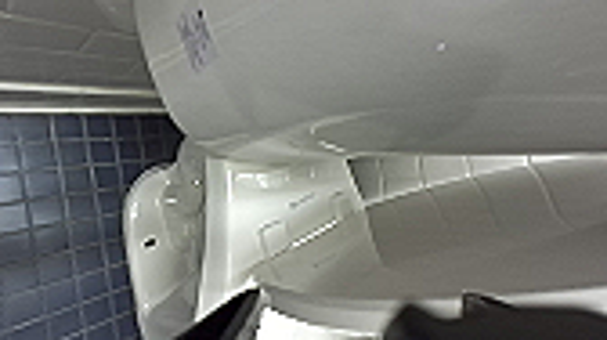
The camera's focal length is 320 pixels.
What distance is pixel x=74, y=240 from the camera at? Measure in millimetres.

Around 624 millimetres.

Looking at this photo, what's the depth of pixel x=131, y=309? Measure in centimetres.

Around 66.3 centimetres.

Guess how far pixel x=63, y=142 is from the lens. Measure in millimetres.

Around 629 millimetres.

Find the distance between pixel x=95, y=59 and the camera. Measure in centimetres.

Around 47.4 centimetres.

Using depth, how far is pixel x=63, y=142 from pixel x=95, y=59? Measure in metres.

Around 0.248 metres.

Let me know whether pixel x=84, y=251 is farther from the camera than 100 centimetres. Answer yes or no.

No.

